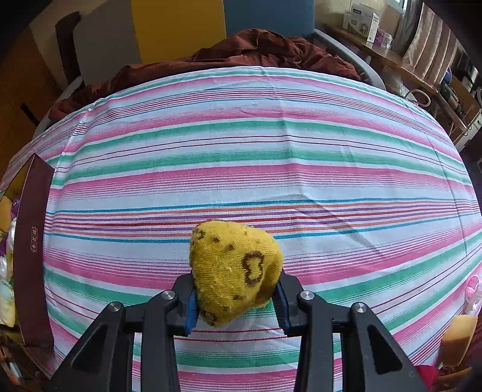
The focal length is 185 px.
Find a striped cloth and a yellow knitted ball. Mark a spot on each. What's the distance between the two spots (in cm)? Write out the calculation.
Striped cloth: pixel (256, 157), depth: about 17.6 cm
Yellow knitted ball: pixel (234, 268), depth: about 8.0 cm
Offset in the image plane: about 8.1 cm
Depth offset = 17.6 - 8.0 = 9.6 cm
Distance = sqrt(offset in the image plane^2 + depth offset^2) = sqrt(8.1^2 + 9.6^2) = 12.6 cm
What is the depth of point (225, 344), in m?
0.112
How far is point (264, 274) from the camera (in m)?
0.085
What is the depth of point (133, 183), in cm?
16.9
